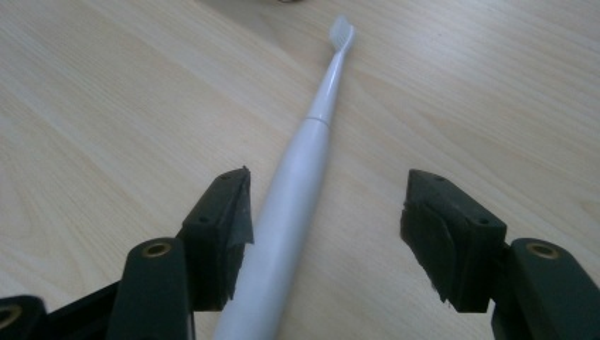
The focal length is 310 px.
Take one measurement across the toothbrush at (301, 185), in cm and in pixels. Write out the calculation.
Real size: about 2.5 cm
Edges: (274, 176), (318, 192)
Apparent size = sqrt((318 - 274)^2 + (192 - 176)^2) = 47 px
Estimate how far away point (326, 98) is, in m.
0.186
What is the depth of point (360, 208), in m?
0.170
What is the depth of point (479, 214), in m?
0.072
